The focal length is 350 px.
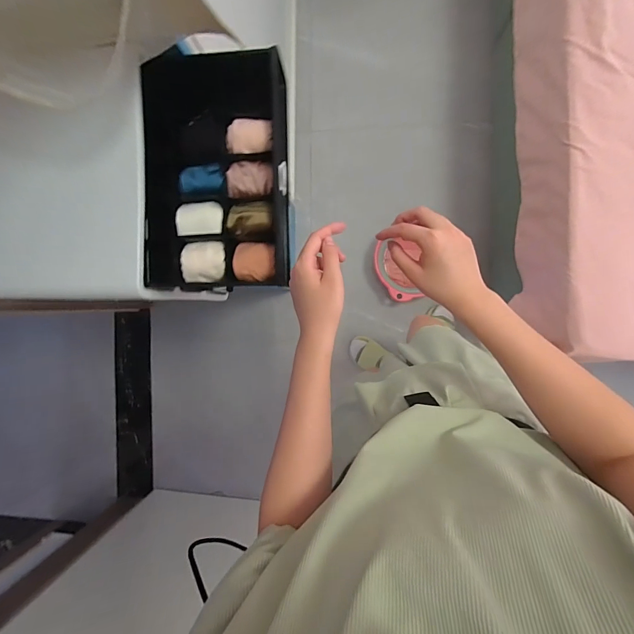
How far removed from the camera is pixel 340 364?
137.0cm

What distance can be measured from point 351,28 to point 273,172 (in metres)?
1.357

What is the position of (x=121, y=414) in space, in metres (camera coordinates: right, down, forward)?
(-0.846, 0.421, 1.504)

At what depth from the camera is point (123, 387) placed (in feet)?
4.908

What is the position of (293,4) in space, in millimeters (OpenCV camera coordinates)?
(-88, -1148, 1277)

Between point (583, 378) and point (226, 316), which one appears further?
point (226, 316)

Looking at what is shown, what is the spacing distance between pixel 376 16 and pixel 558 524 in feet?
5.905

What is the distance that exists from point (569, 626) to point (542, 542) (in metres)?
0.042

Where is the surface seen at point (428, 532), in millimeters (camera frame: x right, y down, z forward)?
(74, 142, 230)

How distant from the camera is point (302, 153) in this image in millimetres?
1331

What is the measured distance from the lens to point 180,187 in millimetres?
505

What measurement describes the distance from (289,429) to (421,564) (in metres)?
0.189

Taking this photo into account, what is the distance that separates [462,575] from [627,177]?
33.94 inches

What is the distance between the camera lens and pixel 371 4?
54.33 inches

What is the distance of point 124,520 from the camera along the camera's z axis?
1.218m

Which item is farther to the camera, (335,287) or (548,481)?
(335,287)

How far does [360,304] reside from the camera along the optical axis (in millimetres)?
1409

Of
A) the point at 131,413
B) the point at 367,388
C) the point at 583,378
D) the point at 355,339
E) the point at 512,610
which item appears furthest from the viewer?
the point at 131,413

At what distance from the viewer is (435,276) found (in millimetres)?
375

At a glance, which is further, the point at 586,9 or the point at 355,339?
the point at 355,339

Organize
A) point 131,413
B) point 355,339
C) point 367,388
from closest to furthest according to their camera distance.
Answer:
point 367,388 → point 355,339 → point 131,413

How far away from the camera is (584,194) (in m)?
0.723

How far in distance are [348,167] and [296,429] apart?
1.195 m
